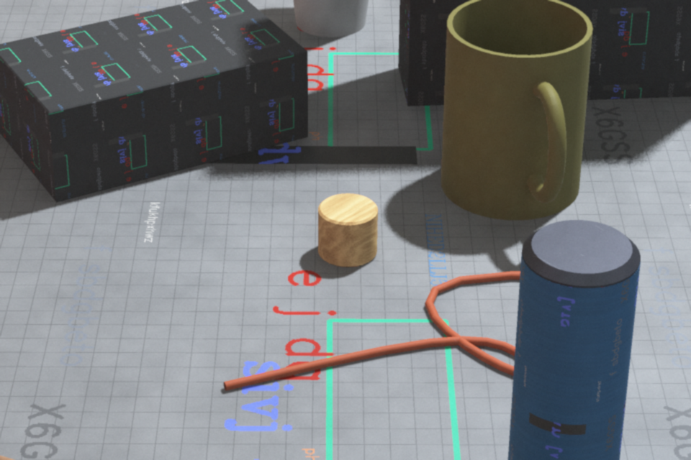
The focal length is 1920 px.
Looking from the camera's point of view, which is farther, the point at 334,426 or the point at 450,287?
the point at 450,287

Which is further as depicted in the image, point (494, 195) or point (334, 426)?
point (494, 195)

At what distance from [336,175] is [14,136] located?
0.201 m

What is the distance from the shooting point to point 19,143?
118.1cm

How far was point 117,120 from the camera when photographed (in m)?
1.138

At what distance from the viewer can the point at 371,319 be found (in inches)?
41.07

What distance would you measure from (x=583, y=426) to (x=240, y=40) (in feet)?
1.362

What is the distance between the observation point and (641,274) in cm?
108.3

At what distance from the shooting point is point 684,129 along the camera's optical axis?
1228 millimetres

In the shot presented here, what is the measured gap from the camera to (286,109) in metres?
1.196

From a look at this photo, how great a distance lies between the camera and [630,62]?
49.11 inches

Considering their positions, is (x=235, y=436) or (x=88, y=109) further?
(x=88, y=109)

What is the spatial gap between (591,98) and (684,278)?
21.4 cm

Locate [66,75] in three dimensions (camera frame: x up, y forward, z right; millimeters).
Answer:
(93, 1151, -167)

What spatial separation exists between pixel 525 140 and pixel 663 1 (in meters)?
0.184

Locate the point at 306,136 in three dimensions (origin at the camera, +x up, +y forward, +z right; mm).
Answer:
(59, 1213, -25)

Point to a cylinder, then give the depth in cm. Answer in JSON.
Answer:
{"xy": [348, 230], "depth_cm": 107.3}

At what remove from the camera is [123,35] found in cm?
119.8
